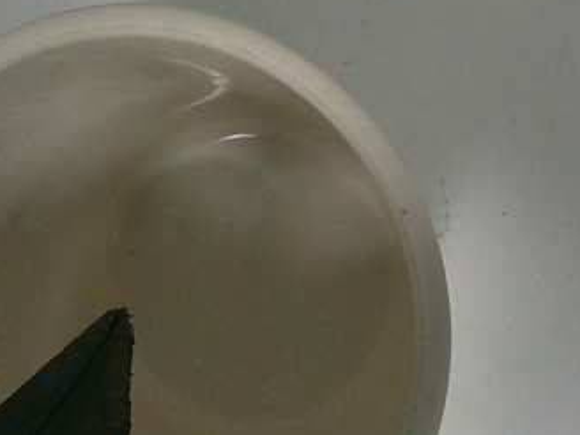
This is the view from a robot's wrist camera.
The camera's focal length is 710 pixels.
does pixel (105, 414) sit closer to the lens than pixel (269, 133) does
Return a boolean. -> True
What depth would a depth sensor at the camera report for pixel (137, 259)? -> 0.195 meters
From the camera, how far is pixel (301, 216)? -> 0.187 meters
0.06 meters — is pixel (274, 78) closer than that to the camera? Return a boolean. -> False
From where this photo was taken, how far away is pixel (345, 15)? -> 0.186 meters
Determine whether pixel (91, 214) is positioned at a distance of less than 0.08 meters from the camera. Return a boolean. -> False
